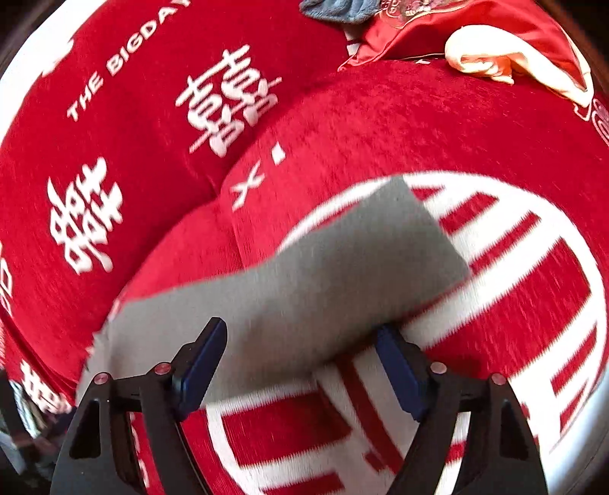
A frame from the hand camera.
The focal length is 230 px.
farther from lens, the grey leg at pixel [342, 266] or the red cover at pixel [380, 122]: red cover
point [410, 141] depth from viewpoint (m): 0.148
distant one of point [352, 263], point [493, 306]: point [352, 263]
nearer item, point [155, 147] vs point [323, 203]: point [323, 203]
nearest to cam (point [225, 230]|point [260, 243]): point [260, 243]
